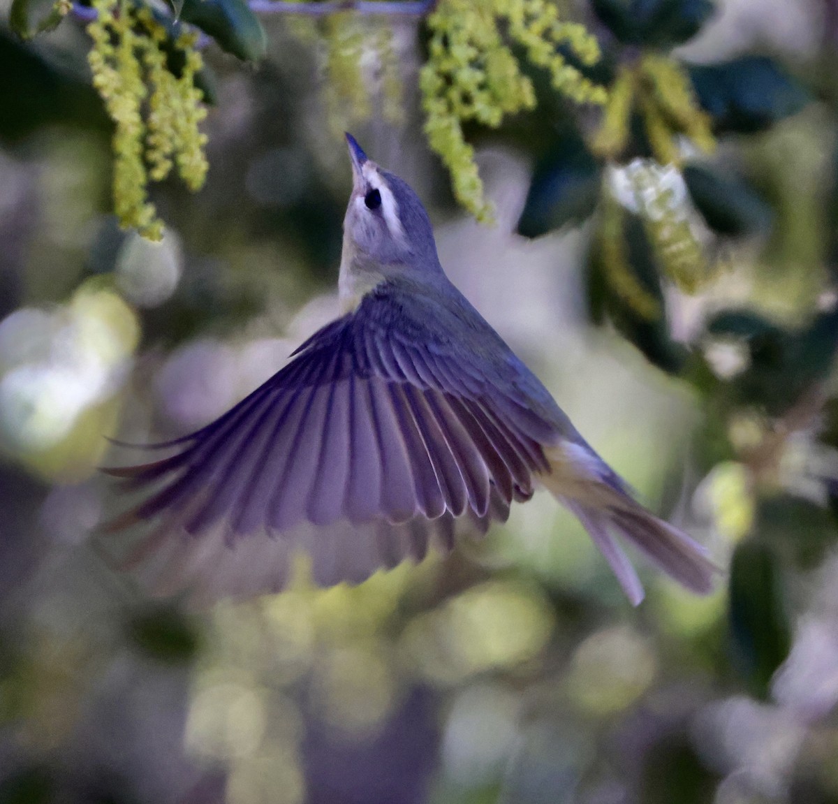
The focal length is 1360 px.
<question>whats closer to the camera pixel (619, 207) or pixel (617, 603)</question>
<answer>Pixel (619, 207).</answer>
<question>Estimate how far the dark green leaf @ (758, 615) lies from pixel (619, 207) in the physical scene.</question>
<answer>3.7 inches.</answer>
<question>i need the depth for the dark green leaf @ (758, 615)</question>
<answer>11.7 inches.</answer>
